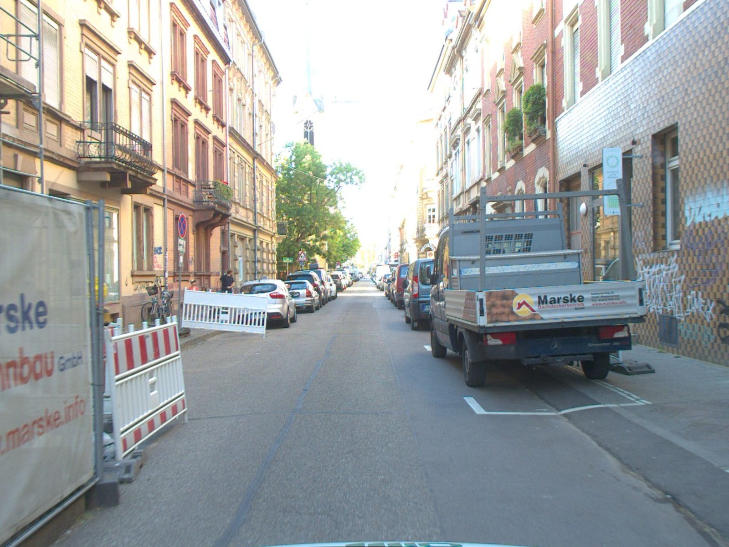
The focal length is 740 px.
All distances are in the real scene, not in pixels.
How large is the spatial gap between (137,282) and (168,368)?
15.0m

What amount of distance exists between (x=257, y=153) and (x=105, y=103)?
2413cm

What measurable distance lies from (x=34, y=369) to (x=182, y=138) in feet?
79.3

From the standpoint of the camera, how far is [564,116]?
63.0 ft

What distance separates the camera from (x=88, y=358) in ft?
16.0

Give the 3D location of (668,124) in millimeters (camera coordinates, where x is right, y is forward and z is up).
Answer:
(5212, 12587, 2436)

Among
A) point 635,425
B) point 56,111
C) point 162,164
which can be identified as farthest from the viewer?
point 162,164

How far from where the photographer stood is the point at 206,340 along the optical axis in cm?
1841

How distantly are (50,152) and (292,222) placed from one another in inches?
1987

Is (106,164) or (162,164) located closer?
(106,164)

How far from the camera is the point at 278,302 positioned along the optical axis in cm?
2211

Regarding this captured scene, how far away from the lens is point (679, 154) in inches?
496

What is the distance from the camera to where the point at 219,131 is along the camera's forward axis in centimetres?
3404

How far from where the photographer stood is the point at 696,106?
1148 centimetres

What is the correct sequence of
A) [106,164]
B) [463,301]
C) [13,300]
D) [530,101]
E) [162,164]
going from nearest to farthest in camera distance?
[13,300] < [463,301] < [106,164] < [530,101] < [162,164]

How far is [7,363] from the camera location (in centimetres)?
380

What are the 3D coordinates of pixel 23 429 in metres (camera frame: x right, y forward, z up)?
(-1.81, 3.90, -0.79)

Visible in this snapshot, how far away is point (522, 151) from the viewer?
79.5 ft

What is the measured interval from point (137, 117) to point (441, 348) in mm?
12946

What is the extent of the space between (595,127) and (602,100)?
2.34ft

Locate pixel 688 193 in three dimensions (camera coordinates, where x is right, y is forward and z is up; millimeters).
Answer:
(5226, 11858, 1228)

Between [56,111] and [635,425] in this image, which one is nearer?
[635,425]

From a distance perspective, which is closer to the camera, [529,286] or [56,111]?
[529,286]
